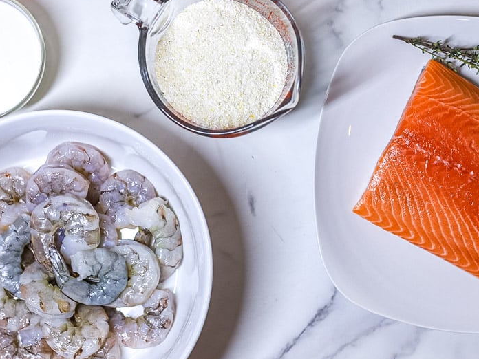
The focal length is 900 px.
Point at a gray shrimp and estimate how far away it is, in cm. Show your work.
Location: (12, 254)
Edge pixels: (5, 288), (18, 217)
Apparent size = √((18 - 5)² + (288 - 217)²) = 72 px
True size ≈ 5.5 cm
Depth = focal length · true size / apparent size = 900 · 5.5 / 72 = 68.8 cm
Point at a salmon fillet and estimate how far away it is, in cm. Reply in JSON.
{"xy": [467, 178], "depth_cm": 69.5}
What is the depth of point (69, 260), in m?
0.68
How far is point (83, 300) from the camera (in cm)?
67.6
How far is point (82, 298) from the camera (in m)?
0.68
